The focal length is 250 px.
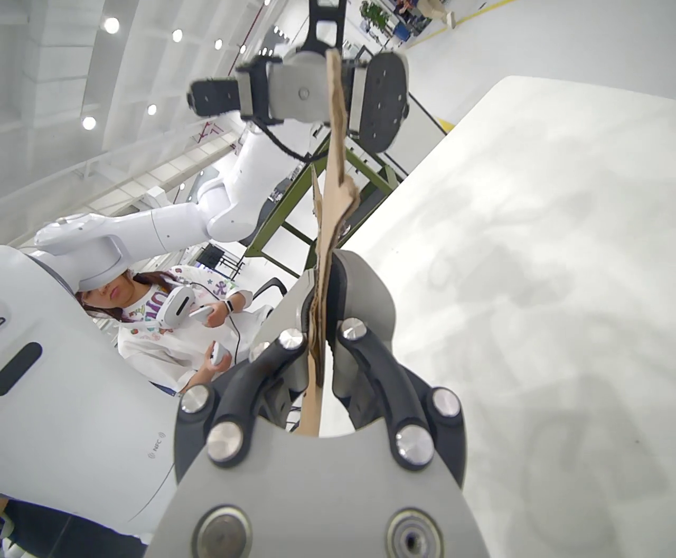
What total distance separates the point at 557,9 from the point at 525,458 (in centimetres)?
258.7

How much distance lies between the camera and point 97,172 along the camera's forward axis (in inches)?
175.18

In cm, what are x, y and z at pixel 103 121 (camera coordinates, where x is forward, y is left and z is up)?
(402.9, 396.6, 243.5)

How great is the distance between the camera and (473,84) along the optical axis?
6.181 ft

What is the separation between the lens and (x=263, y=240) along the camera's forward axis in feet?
3.728

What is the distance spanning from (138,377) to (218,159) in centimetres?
681.2

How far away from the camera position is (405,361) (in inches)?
12.85

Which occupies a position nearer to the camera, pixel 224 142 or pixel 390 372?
pixel 390 372

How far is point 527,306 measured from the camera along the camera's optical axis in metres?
0.234

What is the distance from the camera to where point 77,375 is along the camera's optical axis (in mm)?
313

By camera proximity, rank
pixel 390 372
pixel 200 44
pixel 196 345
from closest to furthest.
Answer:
pixel 390 372, pixel 196 345, pixel 200 44

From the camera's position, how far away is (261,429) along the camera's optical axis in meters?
0.061

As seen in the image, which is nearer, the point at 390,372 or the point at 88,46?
the point at 390,372

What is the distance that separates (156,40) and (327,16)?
19.559ft

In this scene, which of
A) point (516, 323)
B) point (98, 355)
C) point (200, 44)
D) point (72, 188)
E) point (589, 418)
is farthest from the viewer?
point (200, 44)

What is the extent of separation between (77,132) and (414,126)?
17.463 ft

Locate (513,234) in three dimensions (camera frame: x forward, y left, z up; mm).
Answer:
(286, -206, 34)

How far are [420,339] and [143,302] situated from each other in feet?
3.051

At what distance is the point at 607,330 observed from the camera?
0.571 feet

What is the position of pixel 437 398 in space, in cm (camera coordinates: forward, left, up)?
(6.8, -2.8, -3.7)

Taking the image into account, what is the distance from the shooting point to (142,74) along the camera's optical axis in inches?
162.51

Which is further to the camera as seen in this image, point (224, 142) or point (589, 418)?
point (224, 142)

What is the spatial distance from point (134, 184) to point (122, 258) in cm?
601.7
